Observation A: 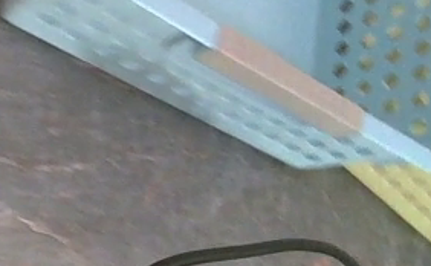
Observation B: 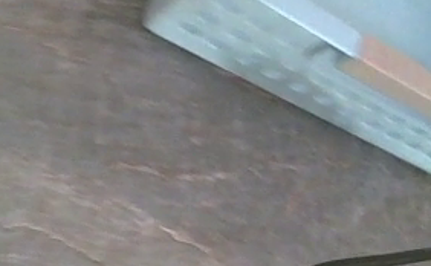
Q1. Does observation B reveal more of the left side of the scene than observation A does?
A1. yes

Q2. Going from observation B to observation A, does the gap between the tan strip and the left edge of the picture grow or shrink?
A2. shrink

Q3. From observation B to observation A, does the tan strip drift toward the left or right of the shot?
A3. left

